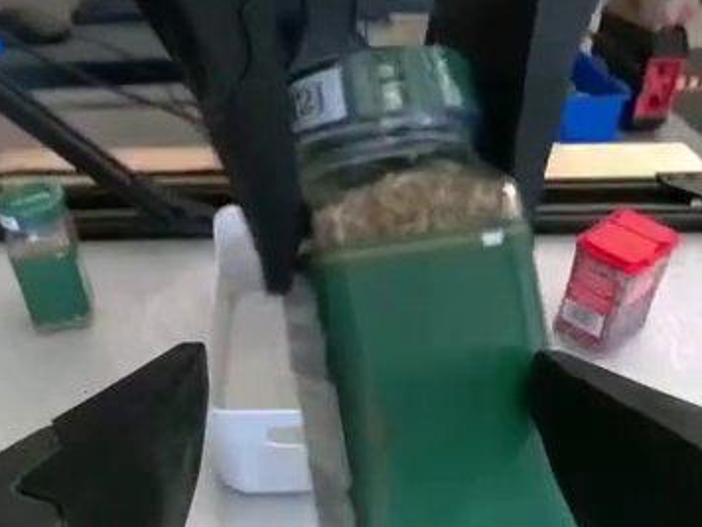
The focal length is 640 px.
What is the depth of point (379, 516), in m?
0.10
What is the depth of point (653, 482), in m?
0.07
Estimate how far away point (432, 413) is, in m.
0.10
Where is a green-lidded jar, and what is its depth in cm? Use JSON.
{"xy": [28, 206], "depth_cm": 44.0}
